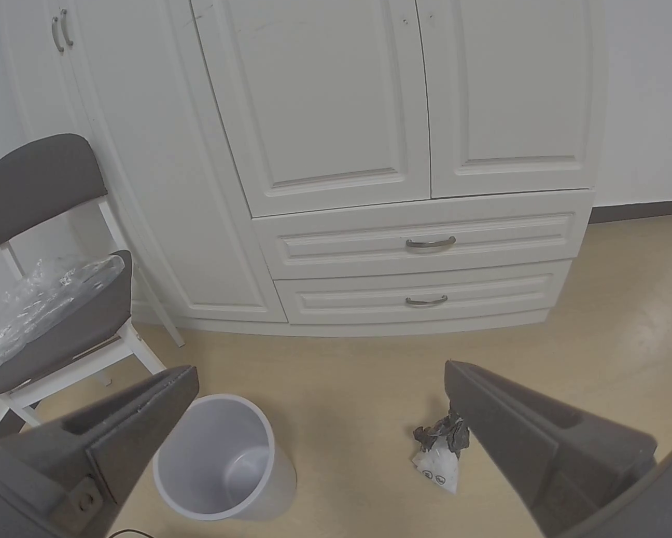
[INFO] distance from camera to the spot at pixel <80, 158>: 46.7 centimeters
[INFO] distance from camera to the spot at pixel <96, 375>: 77.4 centimeters
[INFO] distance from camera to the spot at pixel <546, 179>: 46.5 centimeters
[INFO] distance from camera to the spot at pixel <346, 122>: 44.9 centimeters
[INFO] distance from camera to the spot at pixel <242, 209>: 58.6 centimeters
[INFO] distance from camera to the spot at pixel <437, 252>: 59.7 centimeters
